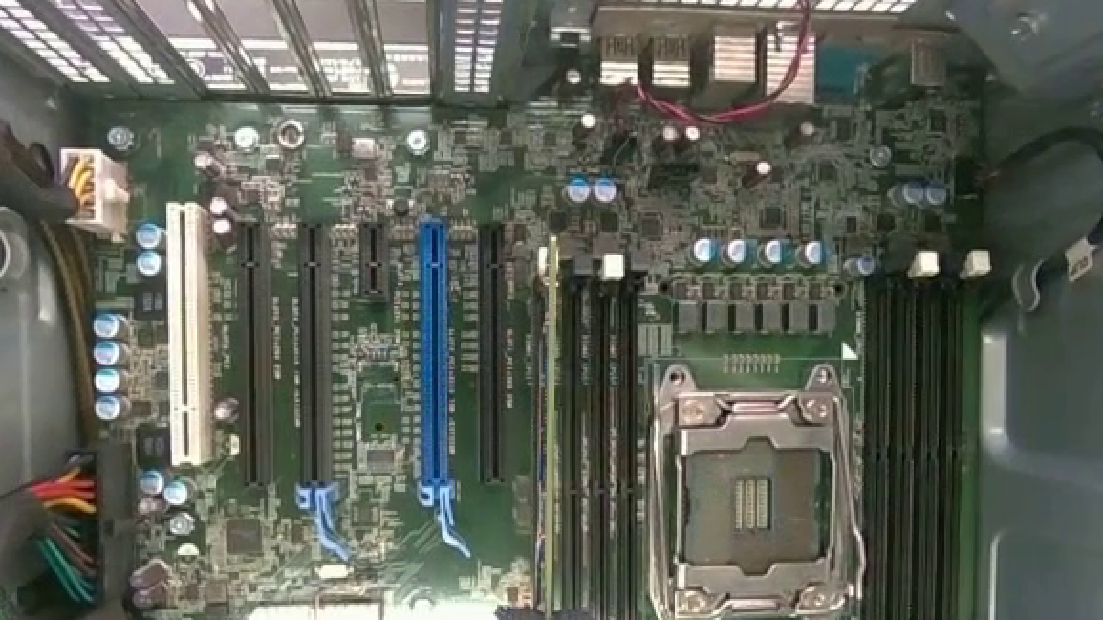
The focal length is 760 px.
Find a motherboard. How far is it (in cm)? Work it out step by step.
Pixel: (442, 368)
Opposite edges: (103, 425), (973, 421)
Size in pixels = √((973 - 103)² + (425 - 421)²) = 870 px
Actual size ≈ 31.7 cm
Depth = focal length · actual size / size in pixels = 760 · 31.7 / 870 = 27.7 cm
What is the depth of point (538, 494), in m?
0.271
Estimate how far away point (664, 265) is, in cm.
27.4
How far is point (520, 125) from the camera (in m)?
0.267
